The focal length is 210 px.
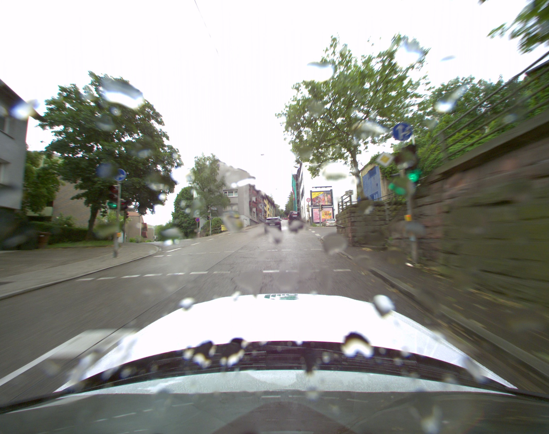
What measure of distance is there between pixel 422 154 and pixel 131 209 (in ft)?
263

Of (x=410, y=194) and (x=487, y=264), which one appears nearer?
(x=487, y=264)

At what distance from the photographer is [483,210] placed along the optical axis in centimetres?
381

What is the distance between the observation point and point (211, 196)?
4088cm

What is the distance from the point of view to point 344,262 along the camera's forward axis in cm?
676

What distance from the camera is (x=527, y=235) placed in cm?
308

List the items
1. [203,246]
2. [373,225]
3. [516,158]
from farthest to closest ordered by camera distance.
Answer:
[203,246], [373,225], [516,158]

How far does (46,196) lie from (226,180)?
874 inches

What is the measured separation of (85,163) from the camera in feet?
41.2

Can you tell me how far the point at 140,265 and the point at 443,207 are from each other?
10017 millimetres

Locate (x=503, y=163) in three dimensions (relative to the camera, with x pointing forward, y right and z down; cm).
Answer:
(361, 397, -91)

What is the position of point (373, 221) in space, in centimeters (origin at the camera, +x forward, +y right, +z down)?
(1007, 464, 28)

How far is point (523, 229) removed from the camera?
3131 millimetres

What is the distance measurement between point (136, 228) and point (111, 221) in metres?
29.0

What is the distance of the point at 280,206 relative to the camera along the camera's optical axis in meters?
20.4

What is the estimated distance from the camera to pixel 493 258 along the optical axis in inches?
138

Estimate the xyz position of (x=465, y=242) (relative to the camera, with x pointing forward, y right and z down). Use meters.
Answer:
(4.10, 3.74, 0.53)

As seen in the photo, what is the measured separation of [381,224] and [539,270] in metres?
7.35

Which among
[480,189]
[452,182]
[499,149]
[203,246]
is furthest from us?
[203,246]

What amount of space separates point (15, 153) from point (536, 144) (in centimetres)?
2035

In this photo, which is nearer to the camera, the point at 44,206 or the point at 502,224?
the point at 502,224

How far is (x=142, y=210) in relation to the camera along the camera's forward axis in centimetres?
1798
